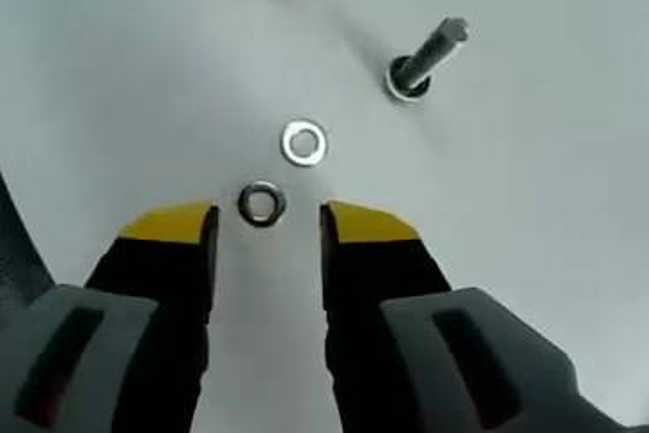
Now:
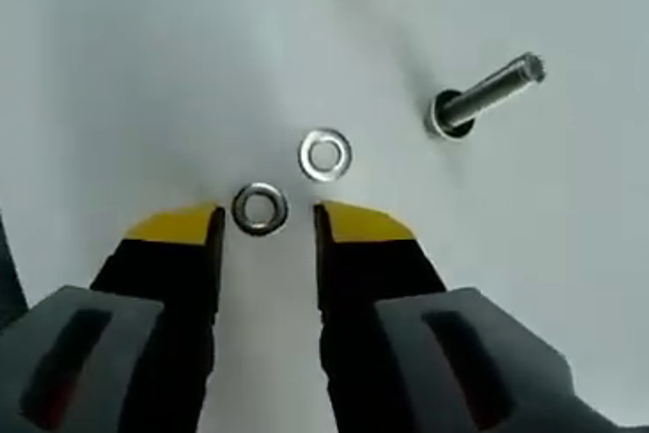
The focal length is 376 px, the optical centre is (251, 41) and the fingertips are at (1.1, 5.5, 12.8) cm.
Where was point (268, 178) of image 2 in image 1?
[261, 175]
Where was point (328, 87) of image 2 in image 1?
[293, 82]
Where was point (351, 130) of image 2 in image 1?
[322, 115]
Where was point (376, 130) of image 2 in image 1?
[344, 109]
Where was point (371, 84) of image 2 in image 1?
[328, 69]
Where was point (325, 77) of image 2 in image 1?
[286, 75]
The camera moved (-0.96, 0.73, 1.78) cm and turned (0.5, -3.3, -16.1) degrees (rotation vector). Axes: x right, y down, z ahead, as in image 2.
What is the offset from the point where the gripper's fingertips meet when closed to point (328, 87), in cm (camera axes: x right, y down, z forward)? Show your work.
Match in image 1: (293, 82)
Lens distortion: too large to triangulate
Estimated depth ≈ 14.2 cm
Right of the camera = (x − centre x) × depth ÷ focal length = (328 − 251) × 14.2 ÷ 376 = 2.9 cm
Down from the camera = (y − centre y) × depth ÷ focal length = (87 − 41) × 14.2 ÷ 376 = 1.7 cm
Offset = (right, down, depth) − fingertips = (2.9, 1.7, 14.2) − (1.1, 5.5, 12.8) = (1.8, -3.8, 1.4) cm
Between the fingers? no
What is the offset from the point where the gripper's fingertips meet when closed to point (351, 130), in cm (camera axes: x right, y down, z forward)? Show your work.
Match in image 1: (322, 115)
Lens distortion: too large to triangulate
Estimated depth ≈ 13.5 cm
Right of the camera ≈ 3.8 cm
Down from the camera ≈ 3.3 cm
Offset = (right, down, depth) − fingertips = (3.8, 3.3, 13.5) − (1.1, 5.5, 12.8) = (2.7, -2.2, 0.7) cm
Between the fingers? no
